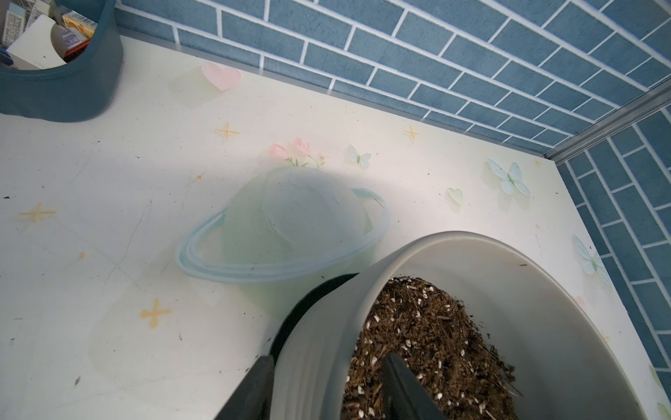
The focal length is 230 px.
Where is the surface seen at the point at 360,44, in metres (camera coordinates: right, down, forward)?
(0.051, -0.265, 0.368)

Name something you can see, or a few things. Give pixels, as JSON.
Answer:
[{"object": "soil", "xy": [435, 345]}]

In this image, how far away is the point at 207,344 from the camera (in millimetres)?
222

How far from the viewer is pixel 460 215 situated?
0.41 metres

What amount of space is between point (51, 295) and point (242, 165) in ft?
0.67

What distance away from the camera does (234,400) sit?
0.07 m

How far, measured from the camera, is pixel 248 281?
254 mm

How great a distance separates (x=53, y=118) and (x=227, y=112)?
16.9 centimetres

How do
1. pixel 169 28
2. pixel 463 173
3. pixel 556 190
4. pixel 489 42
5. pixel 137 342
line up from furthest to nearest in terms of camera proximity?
1. pixel 556 190
2. pixel 463 173
3. pixel 489 42
4. pixel 169 28
5. pixel 137 342

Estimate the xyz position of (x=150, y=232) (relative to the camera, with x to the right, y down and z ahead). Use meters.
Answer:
(-0.181, 0.007, 0.239)

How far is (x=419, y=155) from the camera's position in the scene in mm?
430

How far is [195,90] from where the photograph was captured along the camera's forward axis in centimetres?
31.9

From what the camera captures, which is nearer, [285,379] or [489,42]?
[285,379]

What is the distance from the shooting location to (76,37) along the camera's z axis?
0.825 ft

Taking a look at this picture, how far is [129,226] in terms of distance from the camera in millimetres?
236

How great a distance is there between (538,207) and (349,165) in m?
0.45

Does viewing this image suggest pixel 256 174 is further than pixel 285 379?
Yes

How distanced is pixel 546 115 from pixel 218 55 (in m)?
0.66
